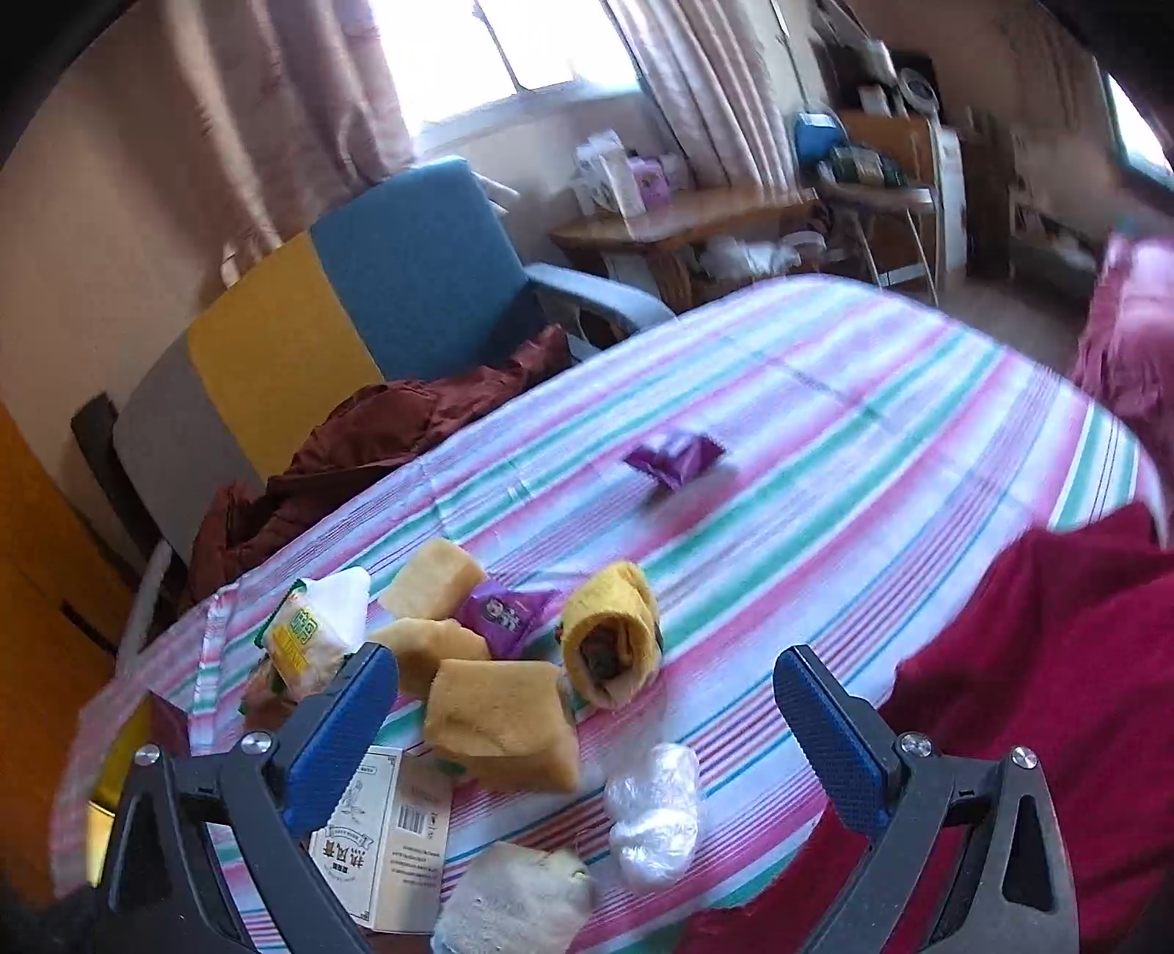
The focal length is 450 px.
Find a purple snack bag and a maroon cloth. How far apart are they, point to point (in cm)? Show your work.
Purple snack bag: pixel (499, 614), depth: about 25.3 cm
Maroon cloth: pixel (385, 425), depth: about 54.0 cm
Difference in the image plane: about 27.1 cm
Depth difference = 54.0 - 25.3 = 28.7 cm
Total distance = sqrt(difference in the image plane^2 + depth difference^2) = sqrt(27.1^2 + 28.7^2) = 39.5 cm
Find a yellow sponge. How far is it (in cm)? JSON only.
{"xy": [499, 720], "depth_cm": 15.9}
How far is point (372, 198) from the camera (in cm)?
70.9
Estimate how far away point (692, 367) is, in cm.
41.5
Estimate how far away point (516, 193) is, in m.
0.94
